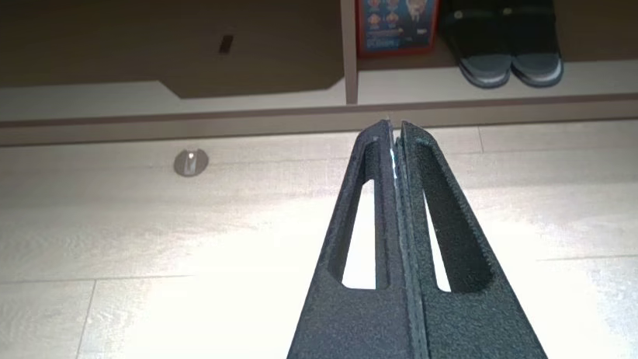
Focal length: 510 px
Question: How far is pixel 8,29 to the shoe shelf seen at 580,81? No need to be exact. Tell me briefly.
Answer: Just about 1028 mm.

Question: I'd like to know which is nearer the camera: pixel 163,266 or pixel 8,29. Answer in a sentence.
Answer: It looks like pixel 163,266 is nearer.

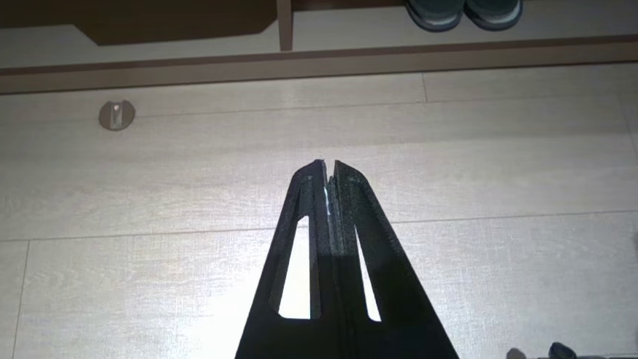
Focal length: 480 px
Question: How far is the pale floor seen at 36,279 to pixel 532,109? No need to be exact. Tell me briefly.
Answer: Just about 789 mm.

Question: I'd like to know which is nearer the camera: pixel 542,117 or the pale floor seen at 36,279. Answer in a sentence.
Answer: It looks like the pale floor seen at 36,279 is nearer.

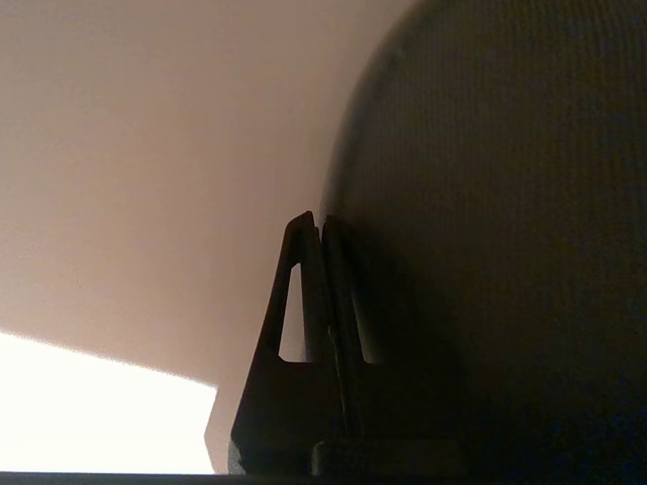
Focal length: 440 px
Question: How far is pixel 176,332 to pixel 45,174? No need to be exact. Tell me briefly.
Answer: Just about 63 mm.

